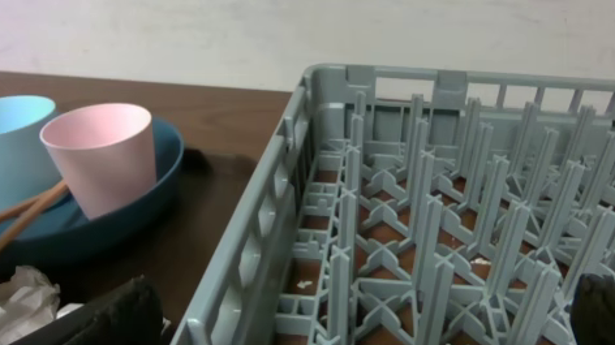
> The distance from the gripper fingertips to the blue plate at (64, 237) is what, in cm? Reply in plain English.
From the fingertips, the distance to the blue plate at (64, 237) comes to 27.2 cm.
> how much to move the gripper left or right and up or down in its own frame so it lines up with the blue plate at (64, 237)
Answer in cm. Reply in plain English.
Aligning the claw with the blue plate at (64, 237) in the end effector's frame takes 19.8 cm to the left and 9.5 cm down.
